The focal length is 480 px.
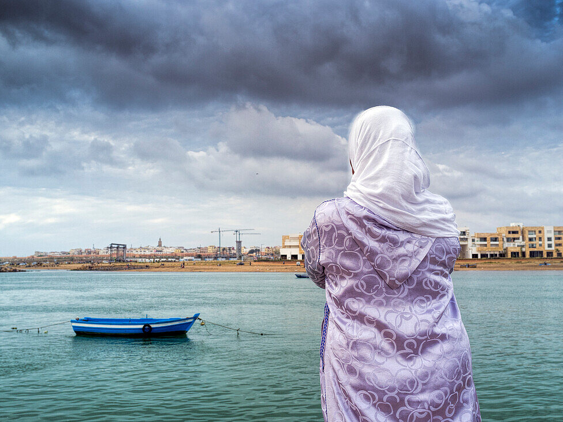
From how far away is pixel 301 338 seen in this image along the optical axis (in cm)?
2000

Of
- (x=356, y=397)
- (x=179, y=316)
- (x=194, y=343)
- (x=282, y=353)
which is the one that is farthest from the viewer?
(x=179, y=316)

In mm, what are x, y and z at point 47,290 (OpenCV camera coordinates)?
(-28669, 9762, 59150)

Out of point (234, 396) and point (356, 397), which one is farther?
point (234, 396)

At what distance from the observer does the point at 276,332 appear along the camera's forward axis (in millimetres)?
22028

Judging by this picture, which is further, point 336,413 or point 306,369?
point 306,369

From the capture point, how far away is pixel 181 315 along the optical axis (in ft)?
99.7

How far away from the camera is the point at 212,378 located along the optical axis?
527 inches

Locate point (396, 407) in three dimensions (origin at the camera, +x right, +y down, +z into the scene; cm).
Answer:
(41, 70, 169)

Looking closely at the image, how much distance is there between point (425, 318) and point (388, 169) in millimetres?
560

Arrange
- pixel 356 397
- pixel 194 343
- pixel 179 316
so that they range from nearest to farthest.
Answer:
pixel 356 397, pixel 194 343, pixel 179 316

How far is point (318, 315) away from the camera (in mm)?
28763

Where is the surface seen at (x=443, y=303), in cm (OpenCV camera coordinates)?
(61, 35, 178)

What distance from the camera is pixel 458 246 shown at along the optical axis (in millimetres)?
1847

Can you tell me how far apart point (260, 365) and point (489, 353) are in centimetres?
801

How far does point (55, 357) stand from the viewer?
56.6 ft

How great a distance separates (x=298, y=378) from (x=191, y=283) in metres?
60.2

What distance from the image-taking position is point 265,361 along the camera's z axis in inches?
603

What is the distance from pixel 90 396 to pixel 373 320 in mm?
11600

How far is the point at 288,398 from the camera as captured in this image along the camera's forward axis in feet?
36.0

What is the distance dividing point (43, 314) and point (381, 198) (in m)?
36.1

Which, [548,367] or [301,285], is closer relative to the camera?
[548,367]

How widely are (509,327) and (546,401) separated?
13.2 m
